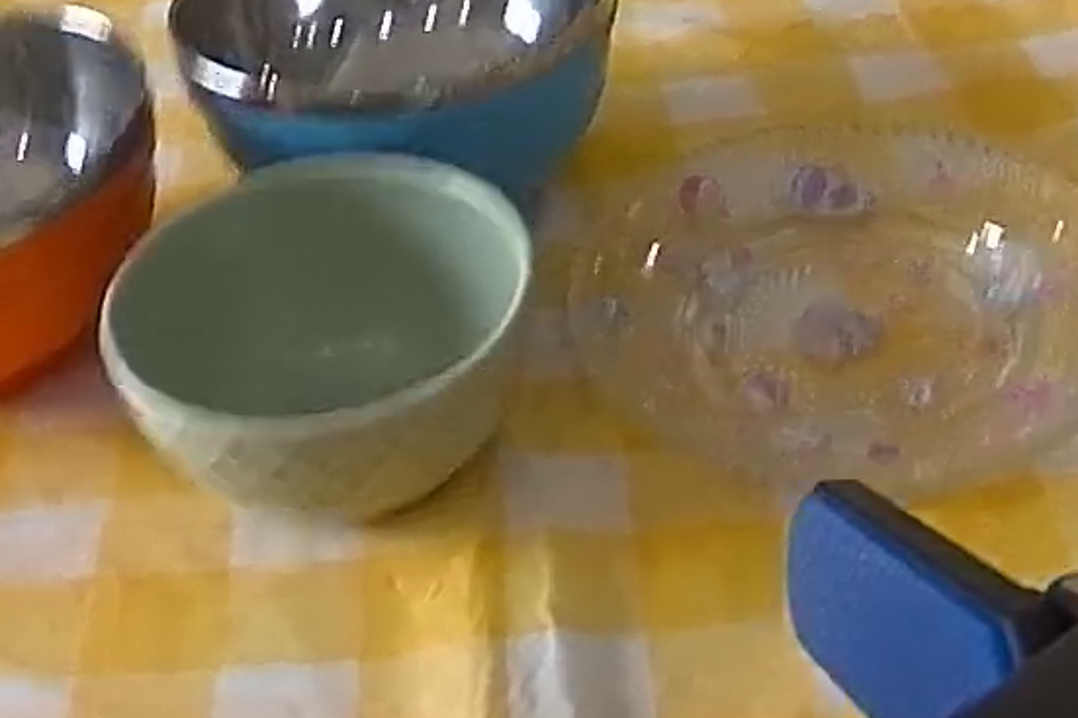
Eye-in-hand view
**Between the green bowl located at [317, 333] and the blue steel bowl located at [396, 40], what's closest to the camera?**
The green bowl is closer.

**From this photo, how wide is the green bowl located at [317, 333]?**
roughly 9.5 centimeters

